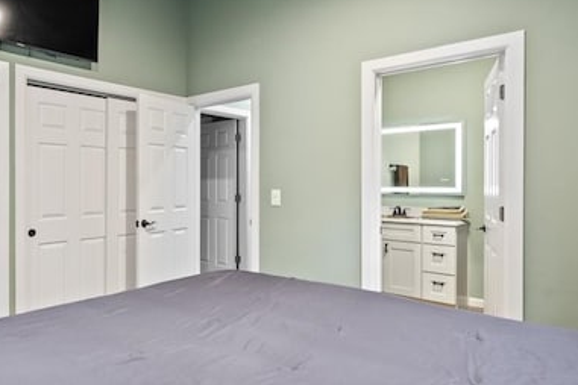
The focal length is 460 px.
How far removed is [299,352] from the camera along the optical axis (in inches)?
50.3

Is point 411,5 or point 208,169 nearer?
point 411,5

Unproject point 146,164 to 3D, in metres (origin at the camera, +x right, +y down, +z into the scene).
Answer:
(-1.14, -0.22, 3.53)

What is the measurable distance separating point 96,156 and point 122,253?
2.59 feet

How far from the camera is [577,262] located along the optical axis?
276cm

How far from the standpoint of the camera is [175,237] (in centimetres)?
382

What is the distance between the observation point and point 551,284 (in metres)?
2.82

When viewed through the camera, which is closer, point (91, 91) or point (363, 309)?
point (363, 309)

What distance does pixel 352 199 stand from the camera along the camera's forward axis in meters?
3.32

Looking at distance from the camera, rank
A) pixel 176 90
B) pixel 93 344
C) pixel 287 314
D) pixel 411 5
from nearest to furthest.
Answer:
1. pixel 93 344
2. pixel 287 314
3. pixel 411 5
4. pixel 176 90

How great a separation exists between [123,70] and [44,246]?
1473mm

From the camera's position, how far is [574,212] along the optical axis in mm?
2758

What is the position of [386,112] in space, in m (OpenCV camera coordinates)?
(1.05, -0.90, 5.36)

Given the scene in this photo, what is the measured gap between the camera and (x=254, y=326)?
148 cm

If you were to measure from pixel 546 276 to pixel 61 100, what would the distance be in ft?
10.6

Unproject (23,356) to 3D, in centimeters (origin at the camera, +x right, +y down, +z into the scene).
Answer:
(-68, 42, 110)

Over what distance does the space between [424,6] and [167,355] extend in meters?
2.76

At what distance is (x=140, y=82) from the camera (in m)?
3.60

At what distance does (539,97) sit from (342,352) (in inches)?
86.3

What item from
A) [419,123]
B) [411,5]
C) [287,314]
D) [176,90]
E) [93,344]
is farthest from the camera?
[419,123]

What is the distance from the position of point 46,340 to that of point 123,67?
8.92 feet

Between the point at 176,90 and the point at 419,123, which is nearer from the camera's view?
the point at 176,90

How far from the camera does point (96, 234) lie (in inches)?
131
